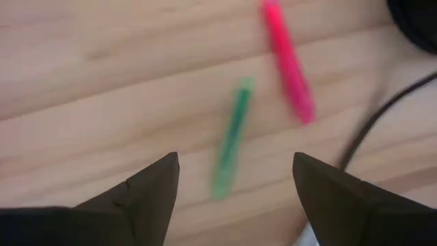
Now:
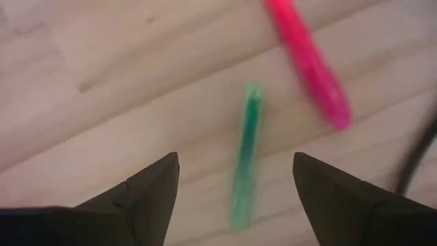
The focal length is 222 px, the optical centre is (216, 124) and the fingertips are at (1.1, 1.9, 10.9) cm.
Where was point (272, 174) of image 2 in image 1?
[251, 154]
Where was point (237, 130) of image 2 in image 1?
[224, 115]
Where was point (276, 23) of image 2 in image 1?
[269, 34]
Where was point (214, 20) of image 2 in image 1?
[220, 22]
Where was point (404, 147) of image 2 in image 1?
[344, 143]
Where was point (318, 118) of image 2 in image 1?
[289, 114]
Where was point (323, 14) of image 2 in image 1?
[305, 34]
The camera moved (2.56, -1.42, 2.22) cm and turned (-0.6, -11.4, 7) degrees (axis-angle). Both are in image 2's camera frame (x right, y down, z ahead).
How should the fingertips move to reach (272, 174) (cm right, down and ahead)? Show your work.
Same point in image 1: (251, 154)
Lens distortion: small
Corrected for the turn = (251, 154) rotated by (0.6, 11.4, -7) degrees = (302, 146)
Parallax in x = 302 - 272 = 30 px
Pixels from centre = 302 - 216 = 86 px
Depth = (focal length · move right - pixels from centre · move ahead) / parallax = (222 · 2.56 - 86 · 2.22) / 30 = (568.32 - 190.92) / 30 = 377.4 / 30 = 12.6 cm
Right of the camera = (x - centre x) · depth / focal length = (272 - 216) · 12.6 / 222 = 3.2 cm
Down from the camera = (y - centre y) · depth / focal length = (174 - 124) · 12.6 / 222 = 2.8 cm
Offset = (right, down, depth) - fingertips = (3.2, 2.8, 12.6) - (1.1, 1.9, 10.9) = (2.1, 0.9, 1.7) cm
Between the fingers? maybe
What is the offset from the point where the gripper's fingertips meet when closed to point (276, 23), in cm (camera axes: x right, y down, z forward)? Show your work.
Same point in image 1: (269, 34)
Lens distortion: small
Corrected for the turn = (269, 34) rotated by (0.6, 11.4, -7) degrees = (306, 16)
Parallax in x = 306 - 276 = 30 px
Pixels from centre = 306 - 216 = 90 px
Depth = (focal length · move right - pixels from centre · move ahead) / parallax = (222 · 2.56 - 90 · 2.22) / 30 = (568.32 - 199.8) / 30 = 368.52 / 30 = 12.3 cm
Right of the camera = (x - centre x) · depth / focal length = (276 - 216) · 12.3 / 222 = 3.3 cm
Down from the camera = (y - centre y) · depth / focal length = (23 - 124) · 12.3 / 222 = -5.6 cm
Offset = (right, down, depth) - fingertips = (3.3, -5.6, 12.3) - (1.1, 1.9, 10.9) = (2.2, -7.5, 1.4) cm
Between the fingers? no
